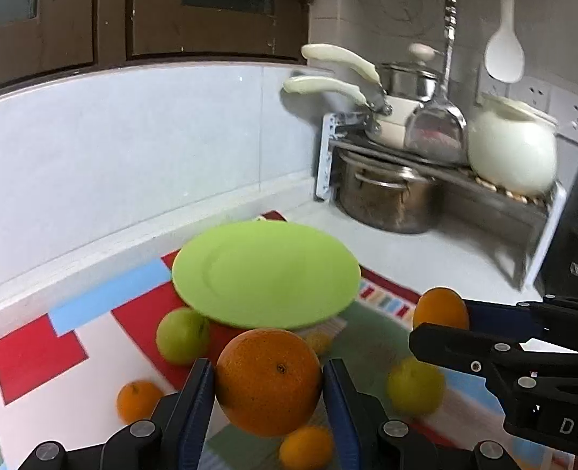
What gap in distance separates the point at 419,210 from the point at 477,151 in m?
0.144

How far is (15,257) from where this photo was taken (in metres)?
0.259

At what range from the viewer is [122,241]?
0.362m

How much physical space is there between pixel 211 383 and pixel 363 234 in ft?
1.470

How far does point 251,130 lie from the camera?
46.8cm

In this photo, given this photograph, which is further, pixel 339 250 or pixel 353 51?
pixel 353 51

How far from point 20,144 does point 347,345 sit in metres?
0.380

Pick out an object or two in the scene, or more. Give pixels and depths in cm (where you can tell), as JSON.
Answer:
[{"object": "steel pot", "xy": [385, 197], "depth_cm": 50.3}, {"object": "green apple", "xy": [182, 335], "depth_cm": 24.9}, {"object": "yellow-green fruit", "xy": [416, 385], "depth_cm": 21.5}, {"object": "metal rack", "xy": [535, 219]}, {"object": "empty green plate", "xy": [267, 275], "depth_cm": 38.9}, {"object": "white jar", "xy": [514, 152], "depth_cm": 36.1}]

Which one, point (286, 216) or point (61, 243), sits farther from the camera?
point (286, 216)

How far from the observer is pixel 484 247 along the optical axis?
0.527 meters

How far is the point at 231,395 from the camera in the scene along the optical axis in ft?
0.324

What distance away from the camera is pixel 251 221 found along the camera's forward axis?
0.509 metres

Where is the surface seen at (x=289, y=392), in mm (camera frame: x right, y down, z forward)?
(0, 51, 98)

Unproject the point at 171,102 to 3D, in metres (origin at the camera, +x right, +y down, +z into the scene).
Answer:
(-0.135, -0.161, 0.353)

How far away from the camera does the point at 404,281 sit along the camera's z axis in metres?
0.410

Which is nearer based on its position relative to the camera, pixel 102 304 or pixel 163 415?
pixel 163 415

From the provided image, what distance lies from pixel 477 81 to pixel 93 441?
776 millimetres

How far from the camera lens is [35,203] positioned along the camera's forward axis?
0.866 feet
